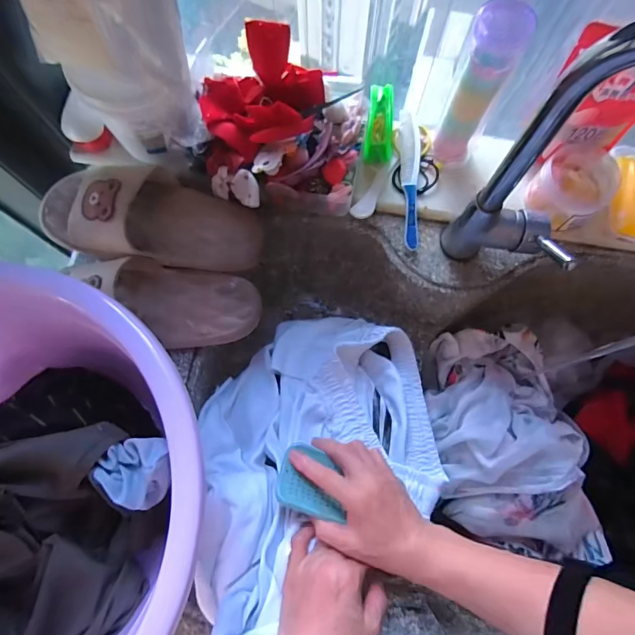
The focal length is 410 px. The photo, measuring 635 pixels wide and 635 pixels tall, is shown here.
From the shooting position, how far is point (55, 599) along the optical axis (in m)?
0.354

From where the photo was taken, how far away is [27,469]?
0.350 m

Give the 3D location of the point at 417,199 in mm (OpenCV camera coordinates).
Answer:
(128, -151, 530)

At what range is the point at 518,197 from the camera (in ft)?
1.762

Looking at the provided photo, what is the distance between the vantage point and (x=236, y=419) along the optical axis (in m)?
0.513

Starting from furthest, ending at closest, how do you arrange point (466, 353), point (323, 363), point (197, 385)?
point (466, 353)
point (323, 363)
point (197, 385)

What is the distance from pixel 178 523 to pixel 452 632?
0.377m

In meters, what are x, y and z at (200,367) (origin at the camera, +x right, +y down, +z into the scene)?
(-0.142, 0.061, 0.503)

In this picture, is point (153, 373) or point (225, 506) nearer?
point (153, 373)

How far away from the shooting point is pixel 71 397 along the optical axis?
424 mm

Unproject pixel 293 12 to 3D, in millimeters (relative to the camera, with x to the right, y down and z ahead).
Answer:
(-37, -469, 637)

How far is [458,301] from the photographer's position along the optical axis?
53.7 centimetres

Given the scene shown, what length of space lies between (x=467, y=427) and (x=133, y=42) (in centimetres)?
57.0

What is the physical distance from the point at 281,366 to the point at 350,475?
0.575 ft

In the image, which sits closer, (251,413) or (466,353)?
(251,413)

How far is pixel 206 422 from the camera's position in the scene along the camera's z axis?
0.505 metres

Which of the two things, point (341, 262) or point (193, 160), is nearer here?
point (193, 160)

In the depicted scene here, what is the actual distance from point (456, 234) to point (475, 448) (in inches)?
10.76

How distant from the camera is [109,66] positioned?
417mm

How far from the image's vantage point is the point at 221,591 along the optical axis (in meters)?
0.413

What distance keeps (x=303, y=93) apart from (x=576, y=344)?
53.6 centimetres

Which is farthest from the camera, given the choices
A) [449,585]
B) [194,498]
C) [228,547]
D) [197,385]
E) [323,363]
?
[323,363]

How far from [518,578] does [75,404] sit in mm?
437
